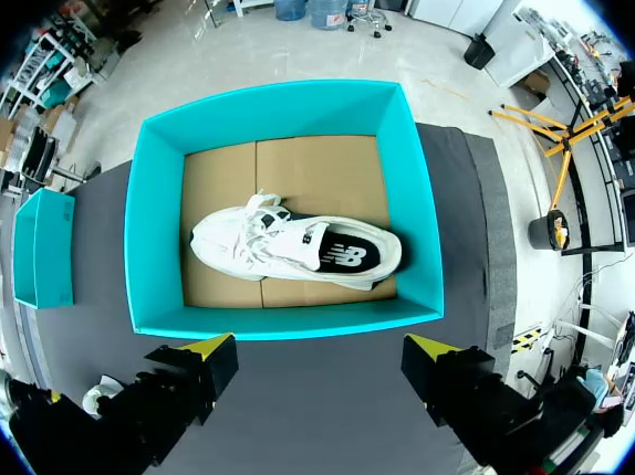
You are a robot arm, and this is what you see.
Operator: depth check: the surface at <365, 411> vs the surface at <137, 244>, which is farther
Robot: the surface at <365, 411>
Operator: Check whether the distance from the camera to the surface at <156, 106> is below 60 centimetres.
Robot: no
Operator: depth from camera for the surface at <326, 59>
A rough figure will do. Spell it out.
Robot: one hundred twenty-nine centimetres
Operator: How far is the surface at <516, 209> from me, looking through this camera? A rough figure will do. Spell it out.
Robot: one hundred sixteen centimetres
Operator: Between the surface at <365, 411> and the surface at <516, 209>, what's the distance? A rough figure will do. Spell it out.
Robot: one hundred sixty-two centimetres
